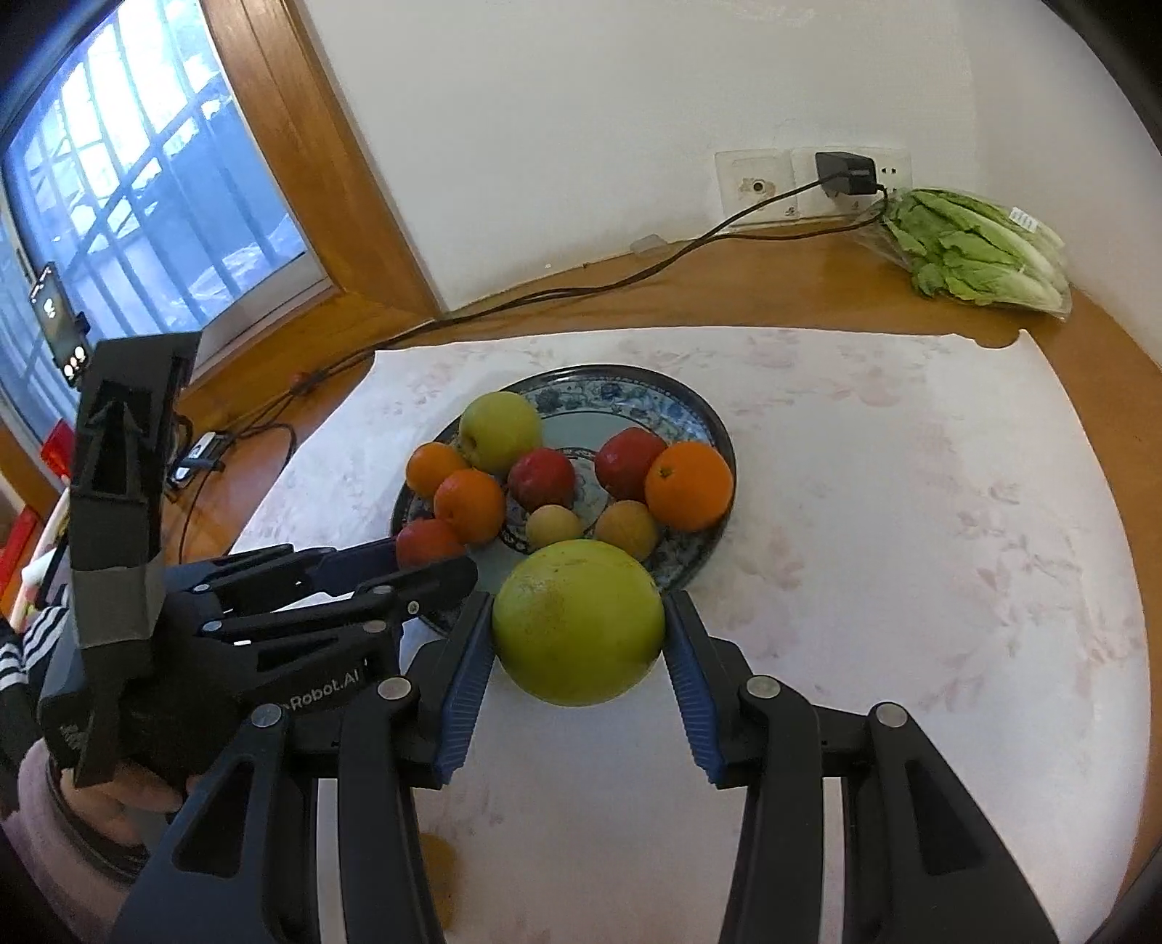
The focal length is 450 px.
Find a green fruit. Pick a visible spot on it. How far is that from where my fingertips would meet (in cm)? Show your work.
Where the fingertips would meet: at (586, 611), depth ≈ 12.9 cm
Green fruit: at (578, 621), depth ≈ 9.8 cm
Ahead = object depth − fingertip depth = 9.8 − 12.9 = -3.1 cm
Right of the fingertips ≈ -0.2 cm
Down from the fingertips ≈ -0.6 cm
Distance = √(ahead² + right² + down²) = √((-3.1)² + (-0.2)² + (-0.6)²) = 3.2 cm
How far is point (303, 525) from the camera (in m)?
0.278
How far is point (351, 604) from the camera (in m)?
0.124
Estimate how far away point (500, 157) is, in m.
0.346
